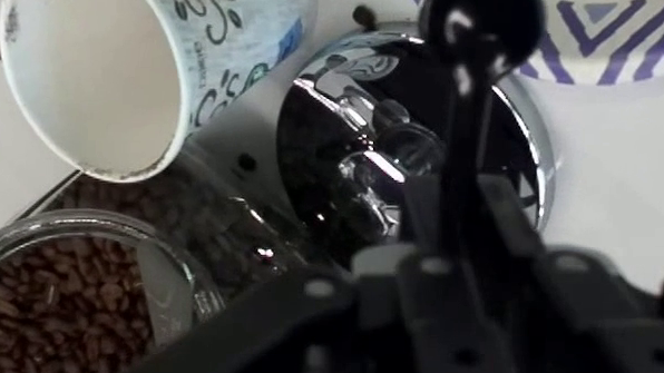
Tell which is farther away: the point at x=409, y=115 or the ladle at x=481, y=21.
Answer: The point at x=409, y=115
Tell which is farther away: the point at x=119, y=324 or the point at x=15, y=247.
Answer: The point at x=119, y=324
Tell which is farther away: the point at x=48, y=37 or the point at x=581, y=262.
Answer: The point at x=48, y=37
